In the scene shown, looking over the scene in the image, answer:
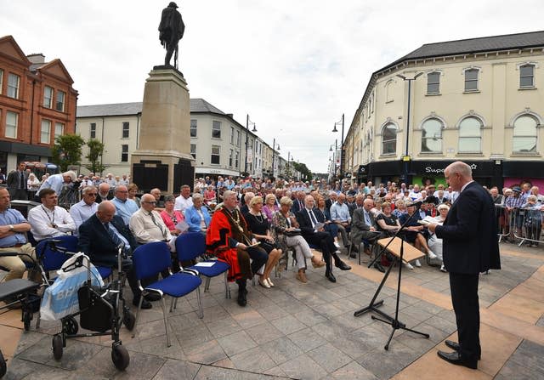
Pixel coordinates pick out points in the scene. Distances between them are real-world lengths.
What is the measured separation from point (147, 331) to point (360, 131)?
34281 mm

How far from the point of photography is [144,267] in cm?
365

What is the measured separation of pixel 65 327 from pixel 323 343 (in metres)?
2.85

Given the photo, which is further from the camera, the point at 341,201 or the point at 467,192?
the point at 341,201

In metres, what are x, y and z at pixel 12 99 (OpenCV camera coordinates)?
(-22.67, -7.94, 24.69)

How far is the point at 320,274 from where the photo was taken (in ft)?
19.7

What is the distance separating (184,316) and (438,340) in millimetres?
3277

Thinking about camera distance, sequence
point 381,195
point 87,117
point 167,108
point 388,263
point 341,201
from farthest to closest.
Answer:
point 87,117
point 381,195
point 167,108
point 341,201
point 388,263

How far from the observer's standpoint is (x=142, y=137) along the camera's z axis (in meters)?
10.9

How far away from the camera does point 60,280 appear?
8.95 feet

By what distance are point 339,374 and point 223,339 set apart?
1356mm

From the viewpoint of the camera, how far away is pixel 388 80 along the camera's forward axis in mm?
23219

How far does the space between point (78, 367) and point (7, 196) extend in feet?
9.72

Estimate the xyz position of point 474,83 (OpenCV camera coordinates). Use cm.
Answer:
(1458, -764, 2033)

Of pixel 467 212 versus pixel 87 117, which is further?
pixel 87 117

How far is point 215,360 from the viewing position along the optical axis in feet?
9.62

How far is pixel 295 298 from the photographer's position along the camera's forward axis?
466 centimetres

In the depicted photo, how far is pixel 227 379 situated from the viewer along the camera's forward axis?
2.66 m

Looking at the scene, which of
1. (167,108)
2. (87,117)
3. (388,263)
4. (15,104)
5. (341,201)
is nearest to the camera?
(388,263)

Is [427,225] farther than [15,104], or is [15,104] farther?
[15,104]

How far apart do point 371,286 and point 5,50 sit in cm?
3357

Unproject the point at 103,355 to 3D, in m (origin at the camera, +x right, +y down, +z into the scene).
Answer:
(-1.78, 1.75, 2.98)

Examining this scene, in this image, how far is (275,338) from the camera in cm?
339
